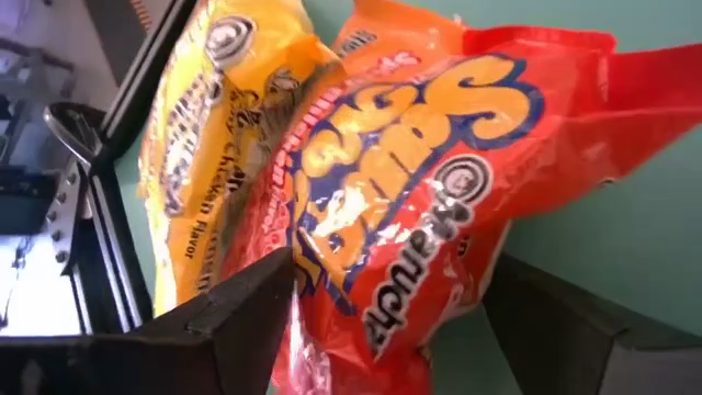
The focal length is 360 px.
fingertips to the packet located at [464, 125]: 5.1 centimeters
